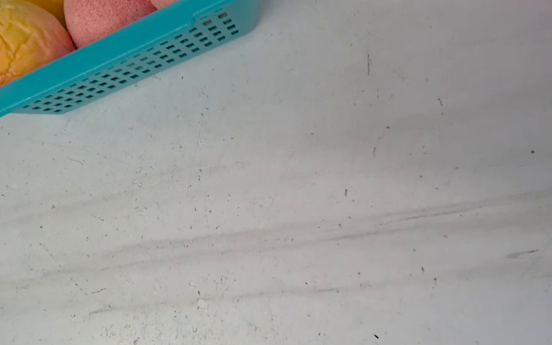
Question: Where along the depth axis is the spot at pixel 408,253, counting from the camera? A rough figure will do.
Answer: 11 inches

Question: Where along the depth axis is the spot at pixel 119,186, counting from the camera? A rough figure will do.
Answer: 13 inches

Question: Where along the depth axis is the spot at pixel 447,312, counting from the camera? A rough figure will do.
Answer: 11 inches

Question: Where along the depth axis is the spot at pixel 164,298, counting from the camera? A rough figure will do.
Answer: 12 inches

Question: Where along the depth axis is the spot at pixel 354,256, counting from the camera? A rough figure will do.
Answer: 11 inches

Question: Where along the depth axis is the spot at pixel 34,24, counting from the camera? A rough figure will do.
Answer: 10 inches

